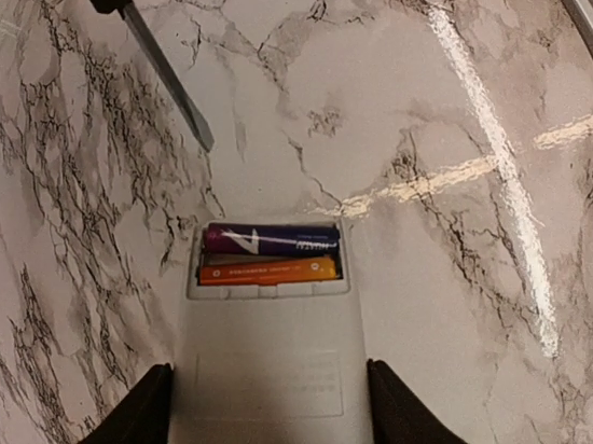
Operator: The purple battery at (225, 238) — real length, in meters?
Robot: The physical length of the purple battery at (225, 238) comes to roughly 0.043 m.
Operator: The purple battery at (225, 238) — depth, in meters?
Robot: The purple battery at (225, 238) is at a depth of 0.116 m.
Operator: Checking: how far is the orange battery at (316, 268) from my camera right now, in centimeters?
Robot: Seen from the camera, the orange battery at (316, 268) lies at a depth of 10.9 cm.
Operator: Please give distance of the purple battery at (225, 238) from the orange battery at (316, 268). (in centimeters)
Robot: The orange battery at (316, 268) lies at a distance from the purple battery at (225, 238) of about 3.0 cm.
